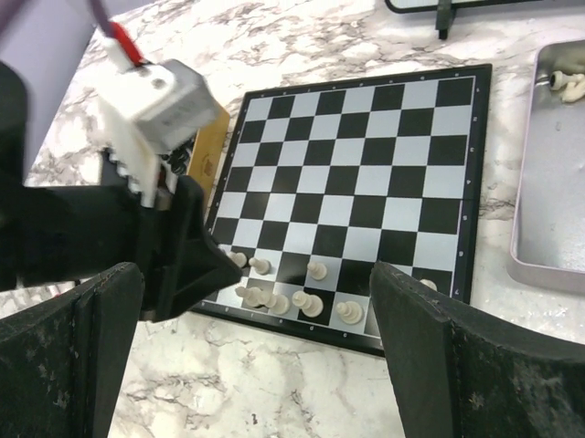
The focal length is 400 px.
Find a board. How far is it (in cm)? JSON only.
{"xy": [350, 182], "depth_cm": 39.4}
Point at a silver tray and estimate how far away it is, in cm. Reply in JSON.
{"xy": [581, 236], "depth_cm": 29.9}
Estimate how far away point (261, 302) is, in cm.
37.8
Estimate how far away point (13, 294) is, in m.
0.621
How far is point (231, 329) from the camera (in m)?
0.415
